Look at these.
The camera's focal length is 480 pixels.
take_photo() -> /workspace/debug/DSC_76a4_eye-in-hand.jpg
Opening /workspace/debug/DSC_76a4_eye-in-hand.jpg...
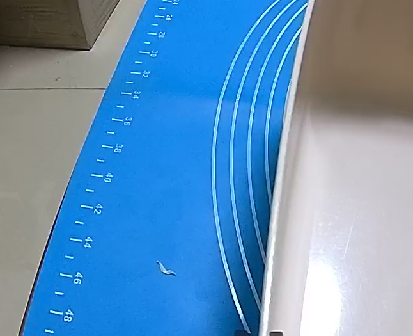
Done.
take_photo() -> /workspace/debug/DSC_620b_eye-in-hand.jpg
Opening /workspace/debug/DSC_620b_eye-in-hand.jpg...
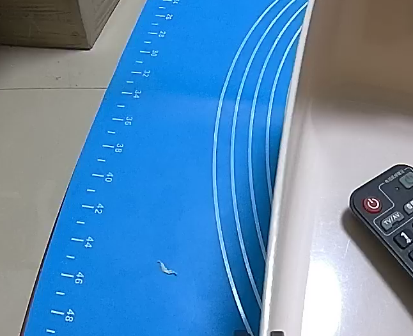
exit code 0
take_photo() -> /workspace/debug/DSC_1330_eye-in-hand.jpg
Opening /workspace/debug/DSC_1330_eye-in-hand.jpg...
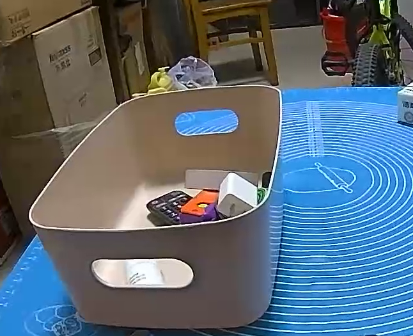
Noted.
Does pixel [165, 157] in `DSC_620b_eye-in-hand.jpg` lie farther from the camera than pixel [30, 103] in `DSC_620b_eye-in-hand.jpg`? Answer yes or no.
No.
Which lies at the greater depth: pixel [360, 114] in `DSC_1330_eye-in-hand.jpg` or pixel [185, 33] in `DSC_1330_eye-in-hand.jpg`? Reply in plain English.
Farther: pixel [185, 33] in `DSC_1330_eye-in-hand.jpg`
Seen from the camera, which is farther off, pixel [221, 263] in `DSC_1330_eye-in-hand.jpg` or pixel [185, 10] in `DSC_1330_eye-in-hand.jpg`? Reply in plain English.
Pixel [185, 10] in `DSC_1330_eye-in-hand.jpg` is deeper.
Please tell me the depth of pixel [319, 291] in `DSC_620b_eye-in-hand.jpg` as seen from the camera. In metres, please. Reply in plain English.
Looks like 0.229 m.
